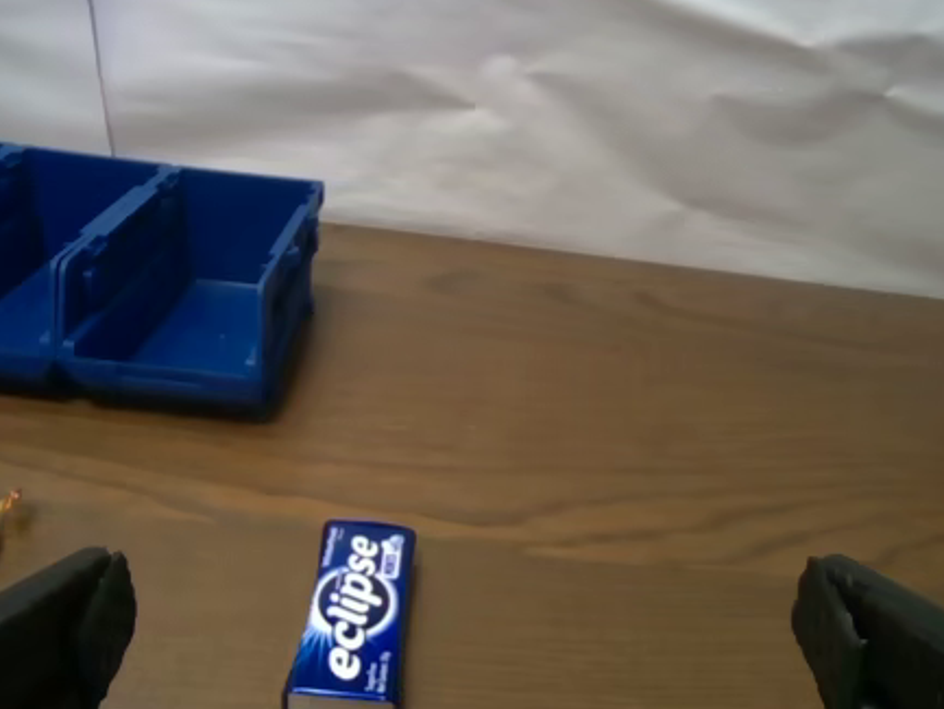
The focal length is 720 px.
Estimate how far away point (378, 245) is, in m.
0.594
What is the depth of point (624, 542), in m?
0.341
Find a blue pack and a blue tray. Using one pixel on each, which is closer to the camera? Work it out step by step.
Blue pack: at (347, 668), depth ≈ 24.2 cm
Blue tray: at (114, 282), depth ≈ 38.2 cm
Depths: 24.2 < 38.2
Closer to the camera: blue pack
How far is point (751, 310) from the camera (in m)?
0.579
